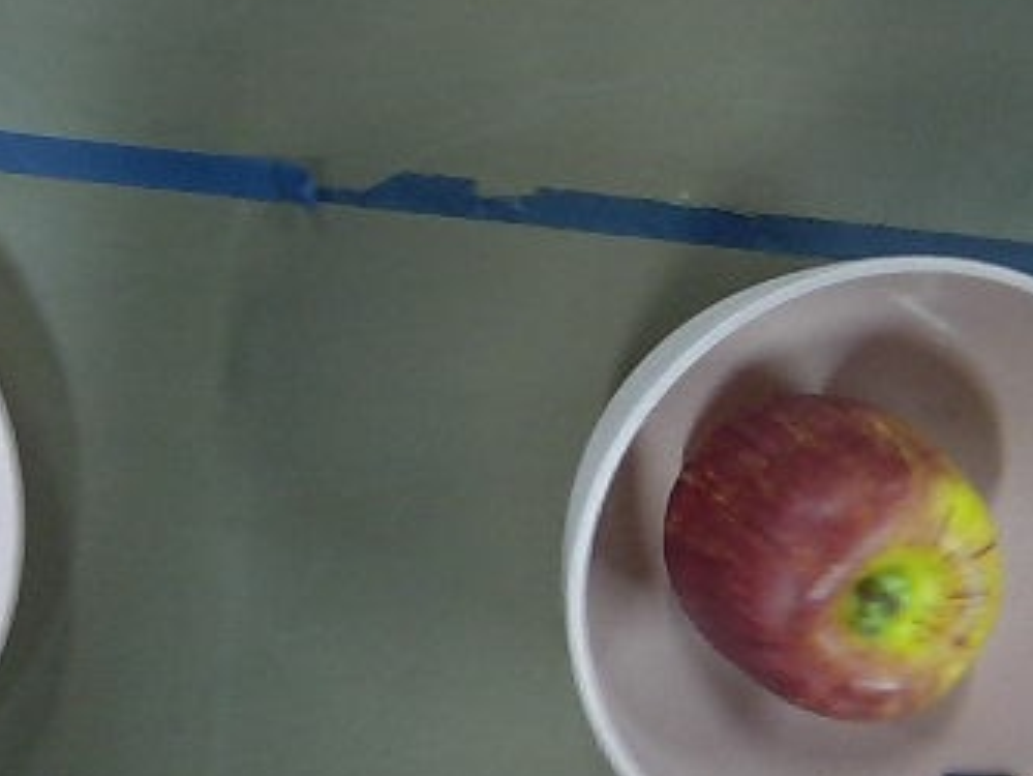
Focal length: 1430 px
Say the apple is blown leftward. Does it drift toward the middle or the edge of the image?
The middle
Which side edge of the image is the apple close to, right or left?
Right
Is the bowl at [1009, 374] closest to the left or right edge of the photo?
Right
